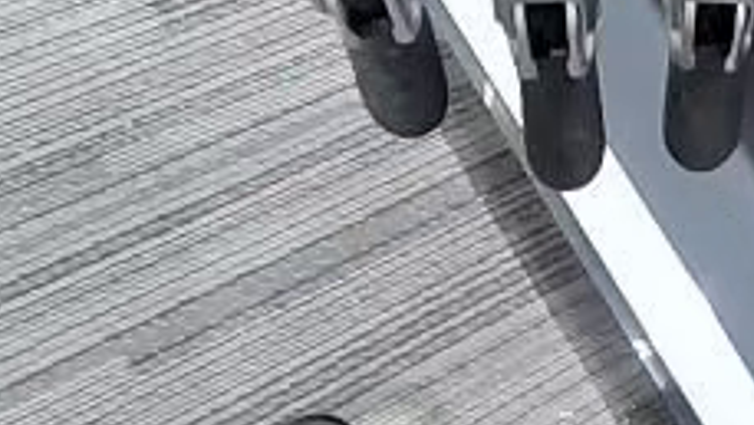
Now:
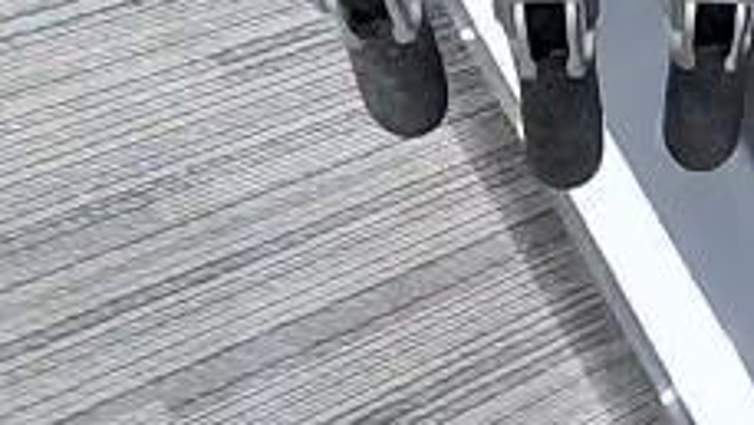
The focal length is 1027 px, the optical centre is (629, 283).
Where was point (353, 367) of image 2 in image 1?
[316, 316]
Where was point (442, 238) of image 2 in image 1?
[400, 183]
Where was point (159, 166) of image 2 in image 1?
[104, 120]
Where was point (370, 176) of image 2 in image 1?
[320, 123]
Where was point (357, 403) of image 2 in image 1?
[321, 352]
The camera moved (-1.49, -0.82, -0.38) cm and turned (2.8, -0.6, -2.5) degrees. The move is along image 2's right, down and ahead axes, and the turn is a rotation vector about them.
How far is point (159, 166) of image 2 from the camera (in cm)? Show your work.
In image 1: (104, 120)
Lens distortion: small
Corrected for the turn = (104, 120) rotated by (-2.8, 0.6, 2.5) degrees = (128, 150)
Parallax in x = 128 − 159 = -31 px
Pixels from centre = 128 − 629 = -501 px
Depth = (focal length × move right − pixels from centre × move ahead) ÷ parallax = (1027 × (-1.49) − (-501) × (-0.38)) ÷ (-31) = (-1530.23 − 190.38) ÷ (-31) = -1720.61 ÷ (-31) = 55.5 cm
